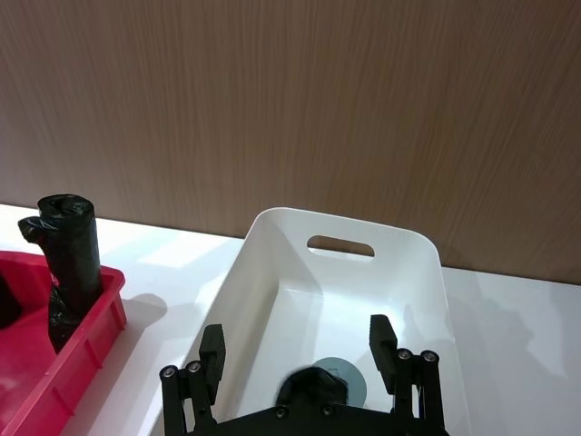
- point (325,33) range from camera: 363 millimetres.
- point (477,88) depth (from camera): 373 millimetres.
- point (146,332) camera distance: 401 millimetres.
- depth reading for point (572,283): 508 millimetres.
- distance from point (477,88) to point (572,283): 339 millimetres.
